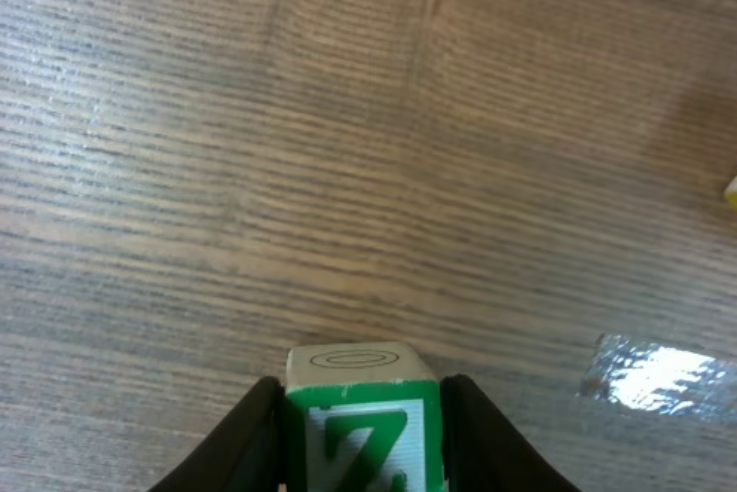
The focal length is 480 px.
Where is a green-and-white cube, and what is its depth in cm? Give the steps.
Location: (363, 408)
Edges: (285, 423), (440, 420)
Apparent size = sqrt((440 - 285)^2 + (423 - 420)^2) = 155 px
Physical size: about 2.7 cm
Depth = focal length * physical size / apparent size = 480 * 2.7 / 155 = 8.4 cm
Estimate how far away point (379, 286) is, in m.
0.123
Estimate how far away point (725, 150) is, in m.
0.134
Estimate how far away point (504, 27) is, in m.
0.127
